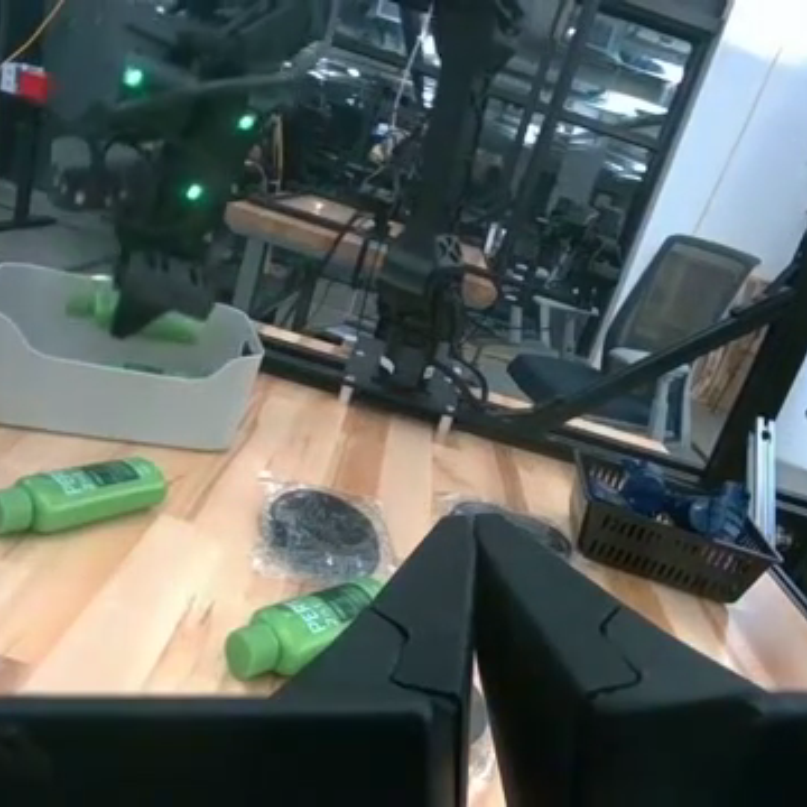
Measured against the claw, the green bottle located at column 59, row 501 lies left.
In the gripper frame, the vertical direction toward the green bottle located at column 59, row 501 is down.
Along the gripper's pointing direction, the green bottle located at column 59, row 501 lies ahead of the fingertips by 0.257 metres.
